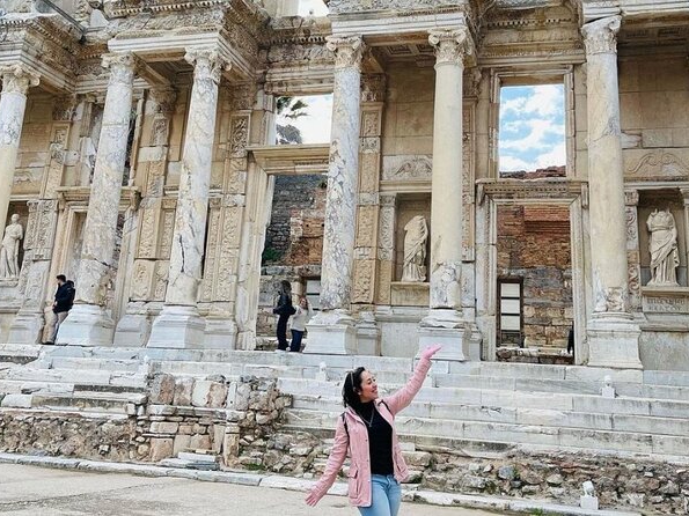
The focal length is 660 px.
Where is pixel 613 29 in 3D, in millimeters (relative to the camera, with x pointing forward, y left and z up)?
(13272, -5451, 4640)

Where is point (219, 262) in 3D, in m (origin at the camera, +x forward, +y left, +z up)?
(17.08, 3.23, -0.10)

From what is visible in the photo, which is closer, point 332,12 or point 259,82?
point 332,12

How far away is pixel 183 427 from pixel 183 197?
7.20m

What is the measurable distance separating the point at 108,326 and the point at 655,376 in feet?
38.6

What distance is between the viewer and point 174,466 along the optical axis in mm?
8419

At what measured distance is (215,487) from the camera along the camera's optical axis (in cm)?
730

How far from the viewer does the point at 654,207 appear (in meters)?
15.0

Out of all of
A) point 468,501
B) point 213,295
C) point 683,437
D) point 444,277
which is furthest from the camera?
point 213,295

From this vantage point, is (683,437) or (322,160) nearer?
(683,437)

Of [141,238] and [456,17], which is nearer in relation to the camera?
[456,17]

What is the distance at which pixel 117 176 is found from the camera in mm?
15984

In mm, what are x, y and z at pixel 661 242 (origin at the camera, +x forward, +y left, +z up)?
(14406, -6997, 345)

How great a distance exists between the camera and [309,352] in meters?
13.3

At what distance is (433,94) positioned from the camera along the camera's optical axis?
1666 centimetres

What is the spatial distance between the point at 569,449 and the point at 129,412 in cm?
591

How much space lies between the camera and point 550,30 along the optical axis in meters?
15.7

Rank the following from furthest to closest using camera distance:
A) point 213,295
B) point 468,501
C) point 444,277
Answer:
point 213,295 > point 444,277 > point 468,501

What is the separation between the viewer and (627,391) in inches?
410

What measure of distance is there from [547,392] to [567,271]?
15243 millimetres

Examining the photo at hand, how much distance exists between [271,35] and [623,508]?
576 inches

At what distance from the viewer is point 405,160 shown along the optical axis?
16.4m

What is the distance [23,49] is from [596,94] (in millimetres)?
14351
